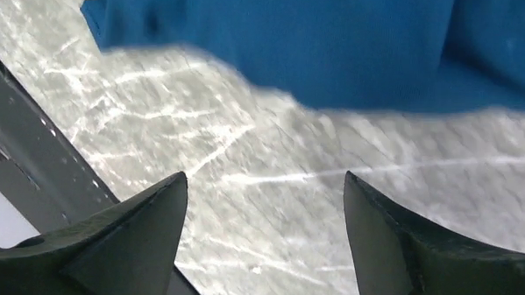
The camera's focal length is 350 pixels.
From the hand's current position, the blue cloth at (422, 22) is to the right.
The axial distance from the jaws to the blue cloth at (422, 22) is 5.0 centimeters.
